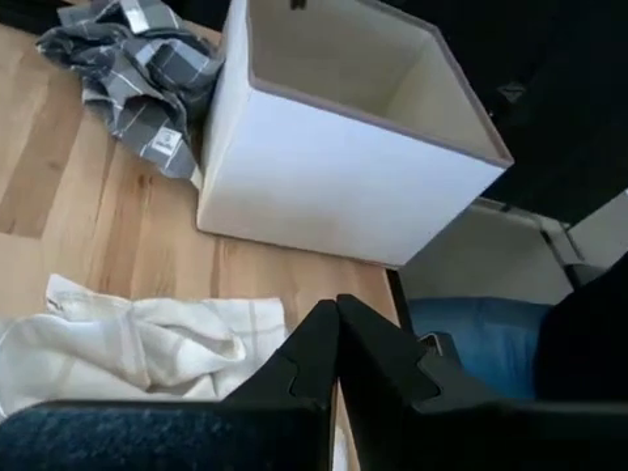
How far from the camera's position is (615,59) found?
1577 mm

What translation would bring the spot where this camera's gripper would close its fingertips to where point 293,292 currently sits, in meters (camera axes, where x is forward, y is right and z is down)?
(0.383, -0.031, 0.046)

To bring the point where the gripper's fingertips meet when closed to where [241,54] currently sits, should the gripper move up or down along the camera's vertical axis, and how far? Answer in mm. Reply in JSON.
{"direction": "up", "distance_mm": 191}

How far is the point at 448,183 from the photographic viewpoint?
0.473 m

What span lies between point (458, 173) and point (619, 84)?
5.454 ft

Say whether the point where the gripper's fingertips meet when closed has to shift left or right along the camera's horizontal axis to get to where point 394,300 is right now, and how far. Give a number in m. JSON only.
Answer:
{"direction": "right", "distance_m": 0.098}

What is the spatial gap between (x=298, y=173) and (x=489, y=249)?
181.9 centimetres

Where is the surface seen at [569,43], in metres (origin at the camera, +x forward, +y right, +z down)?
(1.503, 0.893, -0.670)

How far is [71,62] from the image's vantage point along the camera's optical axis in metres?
0.517

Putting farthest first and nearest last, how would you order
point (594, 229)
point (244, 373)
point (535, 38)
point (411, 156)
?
point (594, 229), point (535, 38), point (411, 156), point (244, 373)

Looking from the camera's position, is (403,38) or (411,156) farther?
(403,38)

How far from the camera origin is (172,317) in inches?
13.63

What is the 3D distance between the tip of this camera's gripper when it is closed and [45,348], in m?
0.257

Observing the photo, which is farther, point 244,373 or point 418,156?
point 418,156

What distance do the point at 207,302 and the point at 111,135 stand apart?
10.07 inches

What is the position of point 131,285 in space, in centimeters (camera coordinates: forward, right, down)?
(40.9, -18.0, 5.0)

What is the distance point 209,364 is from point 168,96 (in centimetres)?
32.5

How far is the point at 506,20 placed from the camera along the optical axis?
140.8 centimetres

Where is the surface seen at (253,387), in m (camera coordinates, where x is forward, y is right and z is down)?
(0.061, -0.009, 0.022)

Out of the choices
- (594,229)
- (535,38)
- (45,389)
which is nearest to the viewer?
(45,389)

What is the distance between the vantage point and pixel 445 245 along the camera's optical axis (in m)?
1.909

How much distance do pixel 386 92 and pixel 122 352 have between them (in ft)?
1.899

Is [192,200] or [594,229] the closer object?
[192,200]

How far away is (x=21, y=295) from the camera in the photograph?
35.9 centimetres

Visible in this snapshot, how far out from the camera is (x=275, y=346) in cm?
41.7

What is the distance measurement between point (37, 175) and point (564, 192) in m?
2.338

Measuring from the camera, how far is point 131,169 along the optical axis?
0.500 meters
